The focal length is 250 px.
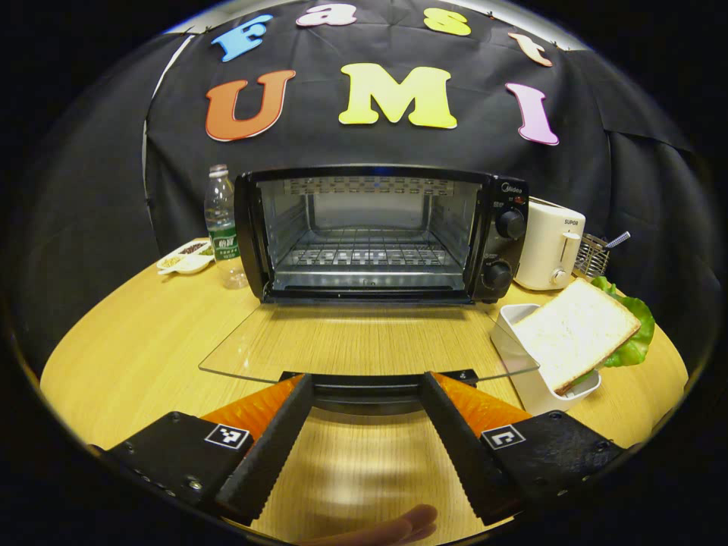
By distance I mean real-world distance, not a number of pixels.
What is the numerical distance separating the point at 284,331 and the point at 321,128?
0.617 metres

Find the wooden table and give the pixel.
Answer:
[139, 334]

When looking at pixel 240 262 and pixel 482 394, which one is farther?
pixel 240 262

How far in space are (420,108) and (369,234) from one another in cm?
49.4

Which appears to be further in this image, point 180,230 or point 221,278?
point 180,230

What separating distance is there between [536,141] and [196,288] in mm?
999

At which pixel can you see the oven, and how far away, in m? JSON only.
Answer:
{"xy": [374, 231], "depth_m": 0.470}

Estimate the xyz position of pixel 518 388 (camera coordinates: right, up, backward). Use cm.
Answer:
(14.4, -12.3, -16.9)

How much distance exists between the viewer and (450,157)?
0.592 m

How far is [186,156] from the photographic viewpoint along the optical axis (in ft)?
1.770

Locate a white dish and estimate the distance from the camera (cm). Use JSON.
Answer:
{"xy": [530, 375], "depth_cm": 15.6}

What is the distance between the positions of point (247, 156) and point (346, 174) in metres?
0.554

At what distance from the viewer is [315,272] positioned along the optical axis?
304mm

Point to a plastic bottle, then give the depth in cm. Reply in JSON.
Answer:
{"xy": [221, 227], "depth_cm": 30.5}

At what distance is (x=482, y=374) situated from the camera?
19.9 cm

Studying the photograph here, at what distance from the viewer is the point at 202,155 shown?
21.71 inches

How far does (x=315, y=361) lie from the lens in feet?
0.748

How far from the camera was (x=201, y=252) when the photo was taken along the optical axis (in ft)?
1.478

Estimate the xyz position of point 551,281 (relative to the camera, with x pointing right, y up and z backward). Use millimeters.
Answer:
(318, -15, -322)

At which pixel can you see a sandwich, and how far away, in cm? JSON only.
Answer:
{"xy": [575, 330], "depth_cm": 16.5}

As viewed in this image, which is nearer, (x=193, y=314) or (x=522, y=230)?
(x=522, y=230)

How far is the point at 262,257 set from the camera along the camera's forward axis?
0.893 feet
